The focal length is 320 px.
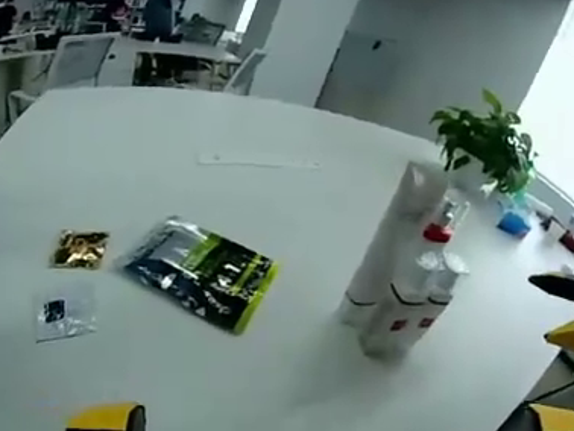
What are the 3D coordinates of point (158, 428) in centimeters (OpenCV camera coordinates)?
(-10.1, 14.8, 18.3)

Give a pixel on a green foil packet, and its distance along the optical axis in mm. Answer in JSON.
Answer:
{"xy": [198, 267], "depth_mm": 335}

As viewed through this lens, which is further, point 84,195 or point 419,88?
point 419,88

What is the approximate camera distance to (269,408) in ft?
0.727

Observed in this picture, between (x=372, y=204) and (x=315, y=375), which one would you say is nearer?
(x=315, y=375)

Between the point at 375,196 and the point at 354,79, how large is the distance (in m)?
3.245

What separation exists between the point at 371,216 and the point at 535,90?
2380 millimetres

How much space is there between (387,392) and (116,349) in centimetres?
25.2

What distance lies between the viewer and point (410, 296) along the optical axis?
253mm

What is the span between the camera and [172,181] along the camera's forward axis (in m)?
0.478

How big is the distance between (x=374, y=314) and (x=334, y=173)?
1.462 feet

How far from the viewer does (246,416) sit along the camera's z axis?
21.1 centimetres

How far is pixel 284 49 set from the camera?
2.779 m

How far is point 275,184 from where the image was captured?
0.564 m

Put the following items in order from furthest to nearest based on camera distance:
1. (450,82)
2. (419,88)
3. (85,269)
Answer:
(419,88) > (450,82) > (85,269)

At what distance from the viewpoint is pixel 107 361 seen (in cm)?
21.5

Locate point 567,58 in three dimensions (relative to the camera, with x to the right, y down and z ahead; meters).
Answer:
(2.023, -1.358, 1.537)

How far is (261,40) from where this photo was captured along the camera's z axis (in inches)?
107.07
